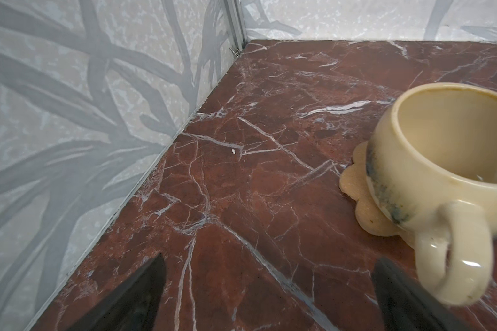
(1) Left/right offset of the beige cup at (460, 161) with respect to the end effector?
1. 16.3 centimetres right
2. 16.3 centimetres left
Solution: 1
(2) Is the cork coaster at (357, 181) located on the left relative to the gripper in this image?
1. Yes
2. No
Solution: 2
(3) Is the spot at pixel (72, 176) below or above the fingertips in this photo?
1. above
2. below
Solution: 1
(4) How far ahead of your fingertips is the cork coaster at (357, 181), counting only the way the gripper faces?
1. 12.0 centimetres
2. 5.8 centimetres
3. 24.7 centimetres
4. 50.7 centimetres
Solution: 1
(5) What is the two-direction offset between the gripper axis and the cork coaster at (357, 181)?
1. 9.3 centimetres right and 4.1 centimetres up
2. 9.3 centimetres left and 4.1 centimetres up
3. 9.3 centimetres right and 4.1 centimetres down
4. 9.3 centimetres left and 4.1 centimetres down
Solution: 3
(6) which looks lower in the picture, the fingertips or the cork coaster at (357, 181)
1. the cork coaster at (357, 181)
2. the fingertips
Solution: 2
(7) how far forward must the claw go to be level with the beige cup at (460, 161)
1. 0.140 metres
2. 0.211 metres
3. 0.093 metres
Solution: 3
